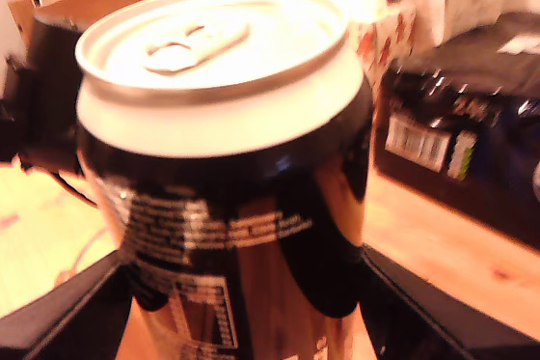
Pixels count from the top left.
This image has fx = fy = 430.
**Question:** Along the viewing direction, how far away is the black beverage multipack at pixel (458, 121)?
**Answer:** The camera is 366mm from the black beverage multipack at pixel (458, 121).

